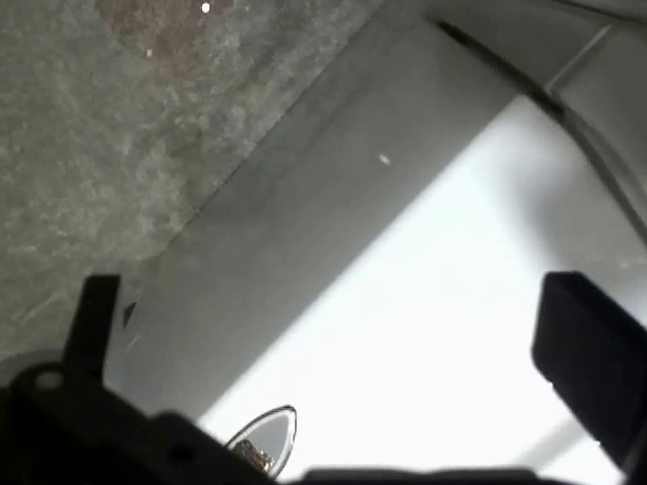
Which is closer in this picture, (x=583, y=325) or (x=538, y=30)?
(x=583, y=325)

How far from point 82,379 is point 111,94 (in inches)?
49.50

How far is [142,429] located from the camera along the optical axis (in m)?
0.095

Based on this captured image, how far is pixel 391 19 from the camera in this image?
3.871ft

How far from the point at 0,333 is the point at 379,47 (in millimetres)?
921

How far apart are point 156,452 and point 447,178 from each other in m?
0.389

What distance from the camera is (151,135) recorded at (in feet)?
4.344

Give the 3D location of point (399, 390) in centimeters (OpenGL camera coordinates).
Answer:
(4.4, -9.0, -49.1)

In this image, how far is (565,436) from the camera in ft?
1.595

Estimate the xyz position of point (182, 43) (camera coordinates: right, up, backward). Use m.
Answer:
(-0.234, 0.332, -1.263)

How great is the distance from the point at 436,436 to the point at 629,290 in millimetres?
140

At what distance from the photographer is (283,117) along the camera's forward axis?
4.251 feet

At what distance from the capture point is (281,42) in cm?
126.5

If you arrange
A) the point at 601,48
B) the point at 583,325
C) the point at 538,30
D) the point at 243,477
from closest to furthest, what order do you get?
the point at 243,477 → the point at 583,325 → the point at 601,48 → the point at 538,30

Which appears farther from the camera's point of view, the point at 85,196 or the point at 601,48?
the point at 85,196

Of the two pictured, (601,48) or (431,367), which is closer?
(601,48)

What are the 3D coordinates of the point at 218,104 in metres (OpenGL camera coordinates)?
(-0.179, 0.236, -1.302)

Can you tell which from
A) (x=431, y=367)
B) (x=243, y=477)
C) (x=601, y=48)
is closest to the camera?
(x=243, y=477)

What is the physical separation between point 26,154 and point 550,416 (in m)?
1.109

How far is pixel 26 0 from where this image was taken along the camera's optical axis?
1232mm

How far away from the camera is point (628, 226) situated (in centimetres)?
44.2

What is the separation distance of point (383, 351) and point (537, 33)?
0.244 meters

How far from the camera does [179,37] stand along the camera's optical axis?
1.259 metres
